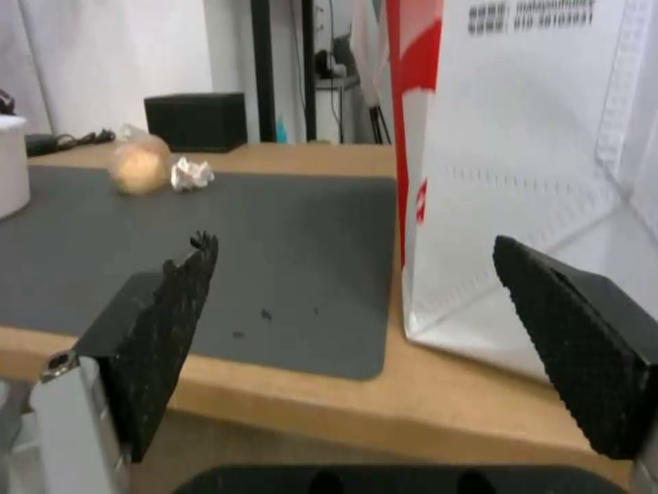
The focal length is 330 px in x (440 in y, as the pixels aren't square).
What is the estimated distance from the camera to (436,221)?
0.222 metres

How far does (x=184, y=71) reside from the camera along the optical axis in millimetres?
860

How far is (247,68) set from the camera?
1026mm

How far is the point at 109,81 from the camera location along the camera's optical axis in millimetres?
909

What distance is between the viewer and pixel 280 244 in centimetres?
38.0

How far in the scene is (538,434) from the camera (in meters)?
0.186

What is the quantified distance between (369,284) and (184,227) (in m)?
0.256

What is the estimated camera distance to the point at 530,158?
18.4cm

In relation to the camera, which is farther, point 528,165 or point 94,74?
point 94,74

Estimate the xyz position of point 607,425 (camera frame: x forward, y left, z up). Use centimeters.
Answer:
(7.4, -6.3, -3.0)

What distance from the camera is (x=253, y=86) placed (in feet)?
3.537

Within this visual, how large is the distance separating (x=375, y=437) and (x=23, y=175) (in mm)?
553

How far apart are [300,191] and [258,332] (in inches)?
11.42

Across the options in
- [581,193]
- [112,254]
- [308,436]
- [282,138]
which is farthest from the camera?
[282,138]

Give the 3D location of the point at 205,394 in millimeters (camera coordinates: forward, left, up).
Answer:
(224, 84, -75)

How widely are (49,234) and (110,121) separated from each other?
0.643 metres

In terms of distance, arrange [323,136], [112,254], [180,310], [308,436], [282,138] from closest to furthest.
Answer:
[180,310] → [308,436] → [112,254] → [282,138] → [323,136]

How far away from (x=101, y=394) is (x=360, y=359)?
18.4 cm

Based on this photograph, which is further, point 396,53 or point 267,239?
point 267,239

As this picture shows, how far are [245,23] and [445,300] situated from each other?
39.17 inches

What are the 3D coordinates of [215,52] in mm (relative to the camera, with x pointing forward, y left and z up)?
(870, 301, 385)

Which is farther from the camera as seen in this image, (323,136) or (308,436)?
(323,136)

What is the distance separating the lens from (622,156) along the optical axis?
0.162 m
